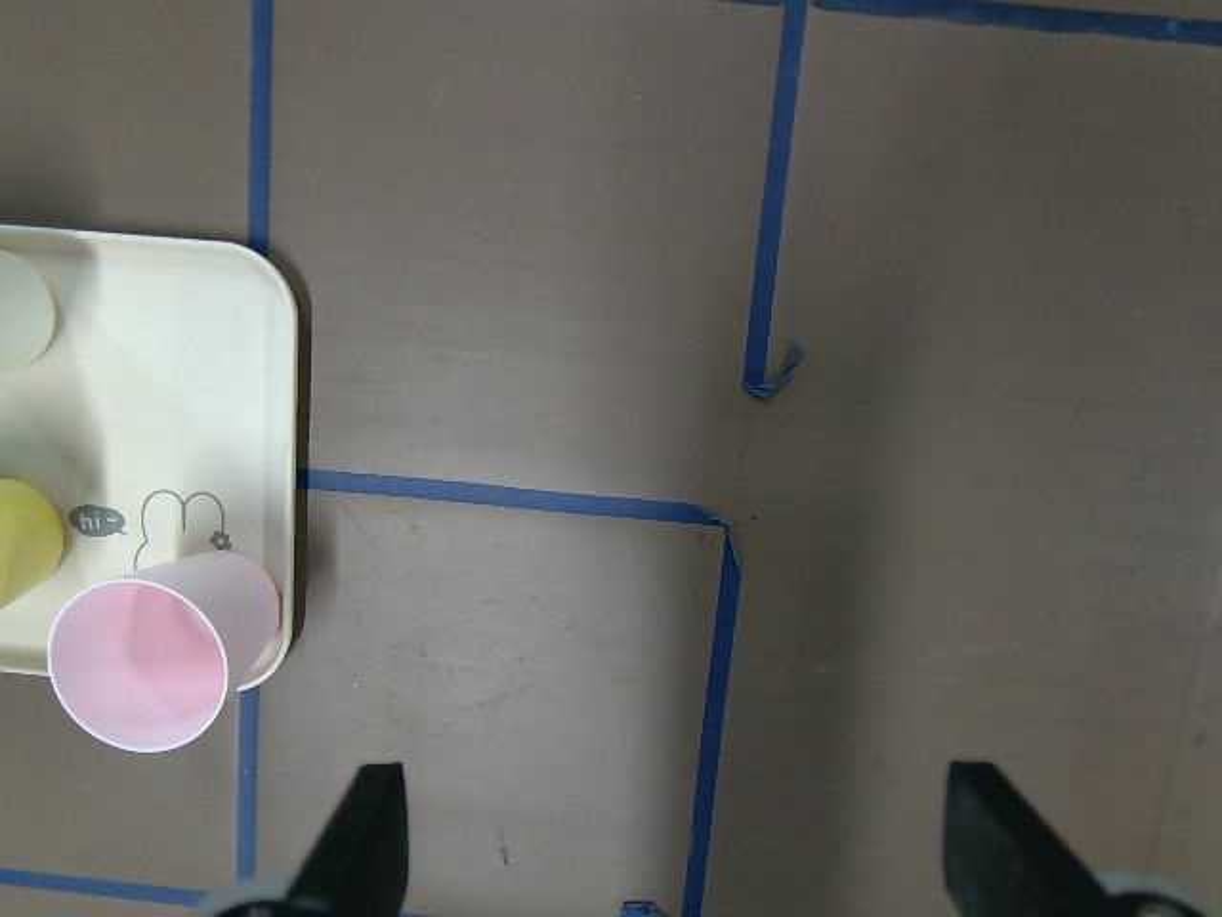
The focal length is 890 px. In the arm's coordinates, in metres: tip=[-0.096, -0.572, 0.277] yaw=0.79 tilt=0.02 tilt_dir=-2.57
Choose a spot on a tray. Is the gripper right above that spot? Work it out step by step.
Tray: at (149, 421)
Where the gripper would land: (656, 517)
Offset right in the picture ≈ -0.249 m
Offset up in the picture ≈ 0.054 m
Picture right, in the arm's axes = (cos(yaw), sin(yaw)) = (cos(0.79), sin(0.79)) = (0.704, 0.710)
Picture up, in the arm's axes = (-sin(yaw), cos(yaw)) = (-0.710, 0.704)
Move = offset right · picture right + offset up · picture up = -0.249 · (0.704, 0.710) + 0.054 · (-0.710, 0.704) = (-0.214, -0.139) m
Target = tip + move = (-0.096, -0.572) + (-0.214, -0.139) = (-0.310, -0.711) m
Length of the move = √((-0.214)² + (-0.139)²) = 0.255 m
Lined up (within 0.02 m)? 0.255 ≥ 0.02, so no
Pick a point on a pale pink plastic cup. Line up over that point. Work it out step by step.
Pale pink plastic cup: at (149, 650)
Where the gripper would land: (656, 517)
Offset right in the picture ≈ -0.245 m
Offset up in the picture ≈ -0.054 m
Picture right, in the arm's axes = (cos(yaw), sin(yaw)) = (cos(0.79), sin(0.79)) = (0.704, 0.710)
Picture up, in the arm's axes = (-sin(yaw), cos(yaw)) = (-0.710, 0.704)
Move = offset right · picture right + offset up · picture up = -0.245 · (0.704, 0.710) + (-0.054) · (-0.710, 0.704) = (-0.134, -0.212) m
Target = tip + move = (-0.096, -0.572) + (-0.134, -0.212) = (-0.230, -0.784) m
Length of the move = √((-0.134)² + (-0.212)²) = 0.251 m
Lined up already (within 0.02 m)? 0.251 ≥ 0.02, so no
